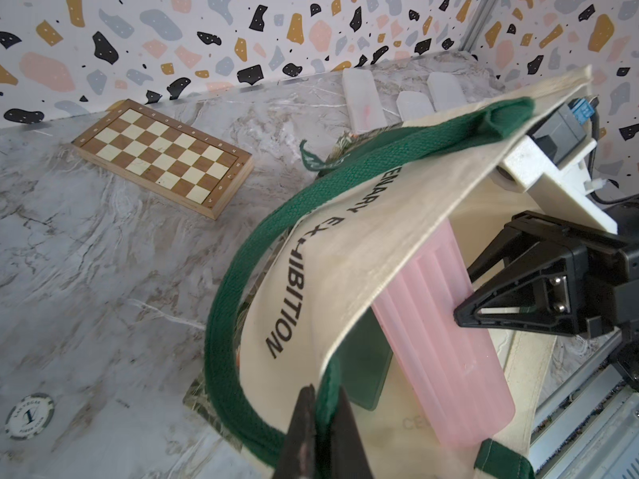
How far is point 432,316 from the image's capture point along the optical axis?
0.21 m

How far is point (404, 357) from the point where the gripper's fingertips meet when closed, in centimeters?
14.2

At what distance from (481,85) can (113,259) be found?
35.84 inches

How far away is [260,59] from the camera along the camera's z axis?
588 millimetres

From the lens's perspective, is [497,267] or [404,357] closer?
[404,357]

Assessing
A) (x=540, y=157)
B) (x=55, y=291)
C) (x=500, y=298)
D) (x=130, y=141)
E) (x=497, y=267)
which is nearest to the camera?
(x=540, y=157)

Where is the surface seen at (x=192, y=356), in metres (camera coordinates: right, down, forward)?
(-0.155, 0.134, 0.330)

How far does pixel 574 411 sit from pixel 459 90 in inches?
25.92

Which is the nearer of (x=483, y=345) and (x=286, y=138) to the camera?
(x=483, y=345)

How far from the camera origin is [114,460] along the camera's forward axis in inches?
10.85

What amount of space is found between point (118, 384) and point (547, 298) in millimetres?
424

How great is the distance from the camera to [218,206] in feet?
1.36

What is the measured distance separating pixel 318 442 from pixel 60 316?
406mm

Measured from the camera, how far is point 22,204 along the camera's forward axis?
394 mm

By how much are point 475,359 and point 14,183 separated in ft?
2.06

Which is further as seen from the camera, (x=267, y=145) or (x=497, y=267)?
(x=267, y=145)

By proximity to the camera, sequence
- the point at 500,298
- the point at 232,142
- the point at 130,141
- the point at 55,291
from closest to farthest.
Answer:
the point at 500,298 < the point at 55,291 < the point at 130,141 < the point at 232,142

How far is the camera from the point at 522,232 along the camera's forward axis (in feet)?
0.69

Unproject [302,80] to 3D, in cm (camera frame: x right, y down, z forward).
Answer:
(-3.9, -34.4, 63.9)

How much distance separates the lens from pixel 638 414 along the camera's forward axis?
36.7 cm

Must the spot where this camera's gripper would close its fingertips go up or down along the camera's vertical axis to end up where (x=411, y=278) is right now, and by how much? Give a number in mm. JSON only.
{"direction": "up", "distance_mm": 26}

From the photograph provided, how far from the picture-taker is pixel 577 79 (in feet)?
0.49

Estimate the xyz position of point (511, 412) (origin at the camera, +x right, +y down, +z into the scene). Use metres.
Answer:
(0.174, 0.148, 0.233)

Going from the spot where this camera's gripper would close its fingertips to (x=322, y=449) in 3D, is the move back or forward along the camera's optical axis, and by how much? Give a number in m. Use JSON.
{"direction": "back", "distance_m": 0.020}

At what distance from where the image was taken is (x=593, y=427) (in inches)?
13.89

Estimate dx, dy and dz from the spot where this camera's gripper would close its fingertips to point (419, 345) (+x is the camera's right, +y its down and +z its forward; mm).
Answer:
(78, 26, 119)

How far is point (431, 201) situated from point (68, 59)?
23.87 inches
